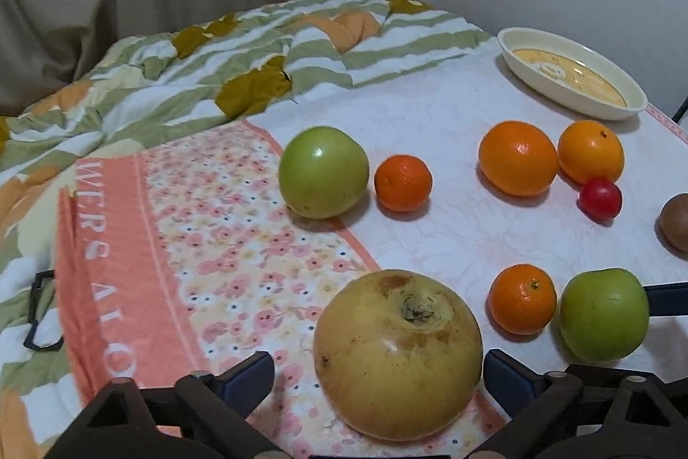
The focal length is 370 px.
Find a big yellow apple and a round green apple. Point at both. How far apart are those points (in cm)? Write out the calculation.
Big yellow apple: at (396, 338), depth: about 11.9 cm
Round green apple: at (323, 169), depth: about 19.3 cm
Difference in the image plane: about 8.6 cm
Depth difference = 19.3 - 11.9 = 7.4 cm
Distance = sqrt(difference in the image plane^2 + depth difference^2) = sqrt(8.6^2 + 7.4^2) = 11.3 cm
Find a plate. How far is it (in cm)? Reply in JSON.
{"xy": [567, 72], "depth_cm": 37.8}
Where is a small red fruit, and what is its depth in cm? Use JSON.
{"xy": [599, 200], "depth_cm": 22.6}
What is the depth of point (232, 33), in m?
0.80
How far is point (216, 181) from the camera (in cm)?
23.9
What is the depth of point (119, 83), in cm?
64.1
